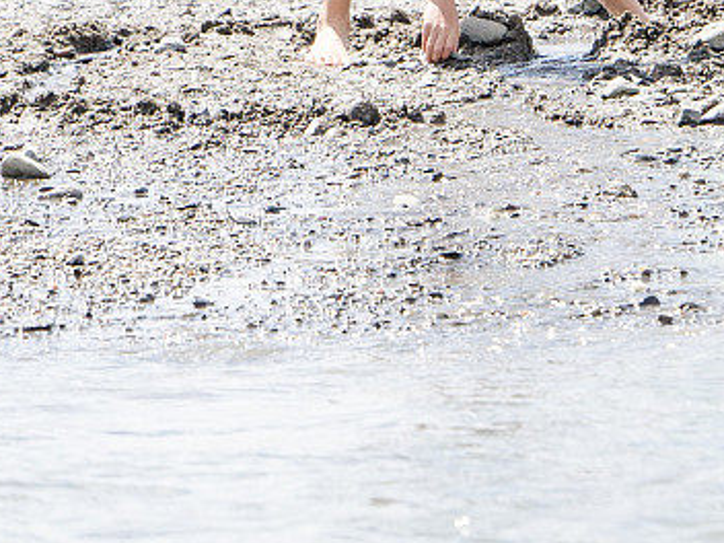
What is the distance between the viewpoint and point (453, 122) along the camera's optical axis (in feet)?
33.5

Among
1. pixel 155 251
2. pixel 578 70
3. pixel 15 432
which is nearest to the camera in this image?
pixel 15 432

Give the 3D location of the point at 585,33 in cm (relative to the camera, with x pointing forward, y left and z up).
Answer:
(1208, -64, 68)

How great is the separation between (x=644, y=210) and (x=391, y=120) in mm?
1668

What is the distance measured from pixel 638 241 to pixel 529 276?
48 centimetres

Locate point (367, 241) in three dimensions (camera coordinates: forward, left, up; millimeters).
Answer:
(8290, -10, 59)

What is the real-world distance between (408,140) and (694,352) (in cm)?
314

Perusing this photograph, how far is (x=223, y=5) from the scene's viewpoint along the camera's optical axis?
13.2m

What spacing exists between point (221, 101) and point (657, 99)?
3.72 feet

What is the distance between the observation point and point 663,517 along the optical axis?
5.29 metres

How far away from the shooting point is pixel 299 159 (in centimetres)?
966

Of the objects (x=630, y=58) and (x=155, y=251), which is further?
(x=630, y=58)

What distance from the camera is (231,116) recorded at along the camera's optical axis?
10.4 metres

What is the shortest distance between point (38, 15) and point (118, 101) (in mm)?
2555

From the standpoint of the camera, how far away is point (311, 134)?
1005cm

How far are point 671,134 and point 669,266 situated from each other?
208cm

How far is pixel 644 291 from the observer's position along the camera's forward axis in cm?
755

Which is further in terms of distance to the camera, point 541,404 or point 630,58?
point 630,58

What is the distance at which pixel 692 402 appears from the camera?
6.21 m

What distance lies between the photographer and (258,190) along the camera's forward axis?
918 centimetres

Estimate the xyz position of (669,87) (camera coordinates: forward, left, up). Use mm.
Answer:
(10643, -779, 466)

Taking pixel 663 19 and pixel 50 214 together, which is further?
pixel 663 19

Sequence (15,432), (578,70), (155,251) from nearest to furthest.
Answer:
(15,432), (155,251), (578,70)
